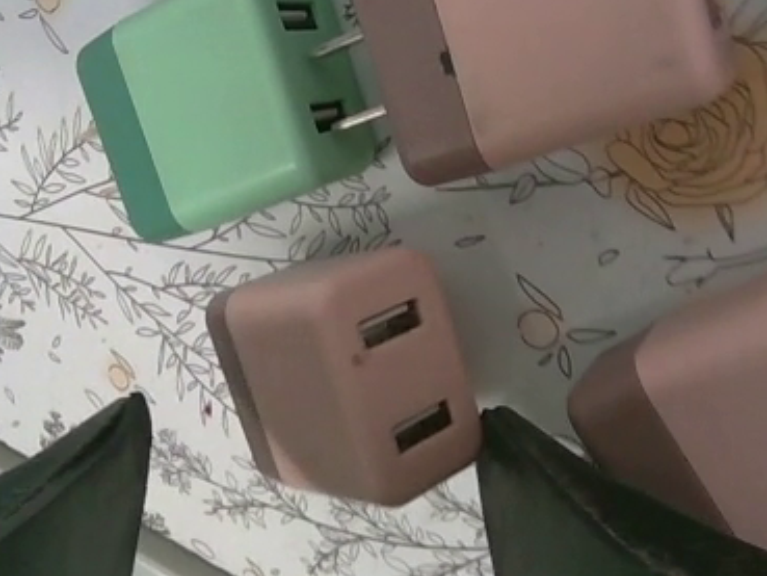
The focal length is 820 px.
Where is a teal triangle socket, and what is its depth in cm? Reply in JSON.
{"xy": [215, 100], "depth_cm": 14.0}
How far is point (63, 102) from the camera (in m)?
0.200
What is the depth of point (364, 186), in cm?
16.0
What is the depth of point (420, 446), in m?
0.134
